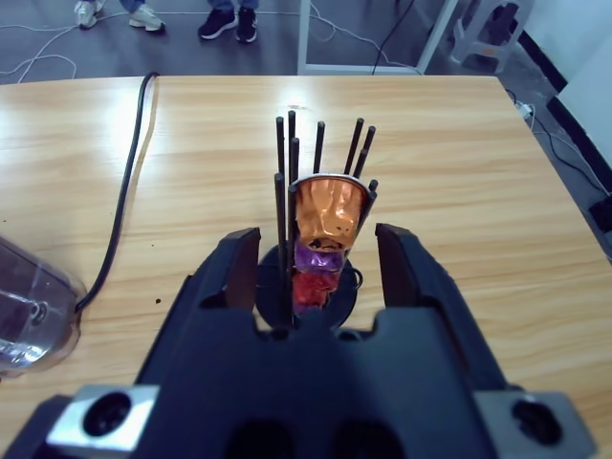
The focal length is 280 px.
[request] Which one is less deep in the scene, the surface at (x=526, y=343) or the surface at (x=36, y=327)?
[reply] The surface at (x=36, y=327).
[request] The surface at (x=398, y=56) vs the surface at (x=202, y=216): is the first one nearer the camera? Answer yes or no.
[reply] No.
[request] Range to the surface at (x=528, y=153)? Report lengths in inches.
[reply] 16.9 inches.
[request] What distance is the surface at (x=402, y=32) from the camera at? Report lengths in inches.
[reply] 76.2 inches.
[request] Can you tell how far the surface at (x=563, y=45) is from the camera? Report lengths in inches.
[reply] 68.4 inches.
